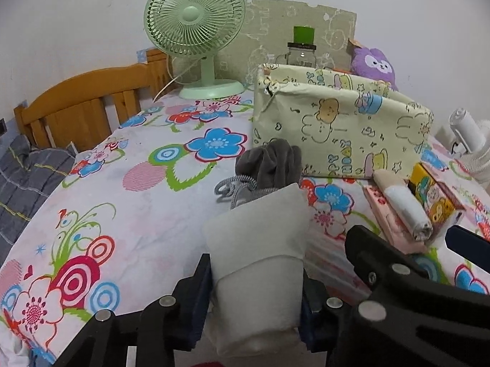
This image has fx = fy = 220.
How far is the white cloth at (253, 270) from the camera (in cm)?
9.7
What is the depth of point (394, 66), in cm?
49.8
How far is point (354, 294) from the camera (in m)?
0.12
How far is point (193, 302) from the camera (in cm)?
7.5
